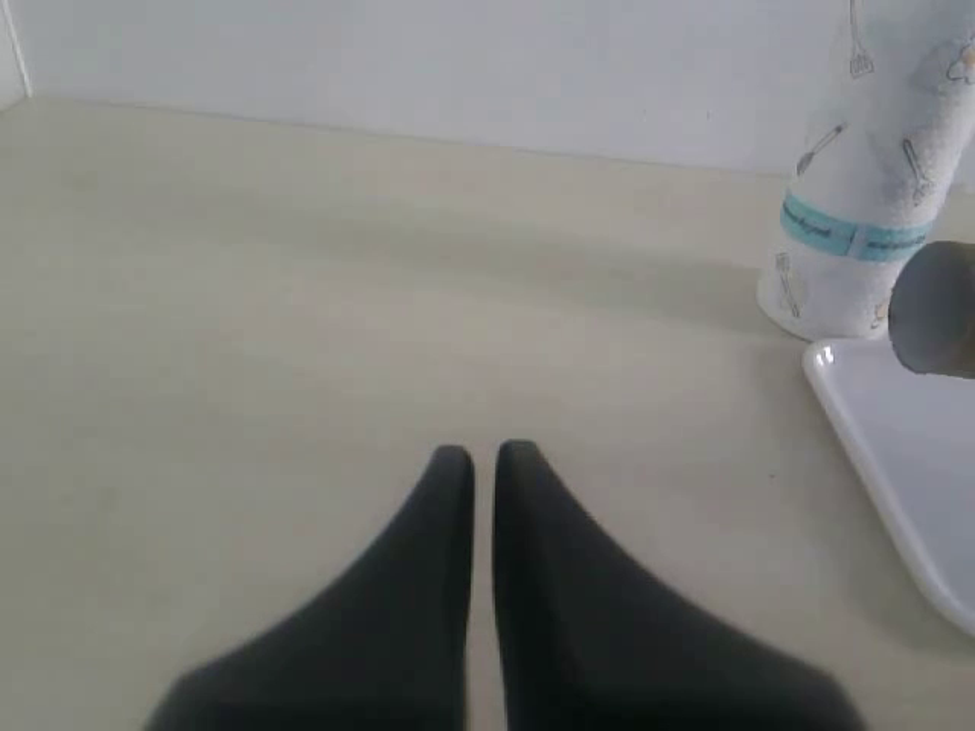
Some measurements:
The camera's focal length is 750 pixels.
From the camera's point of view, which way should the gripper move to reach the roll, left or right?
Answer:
Right
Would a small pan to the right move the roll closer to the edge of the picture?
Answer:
No
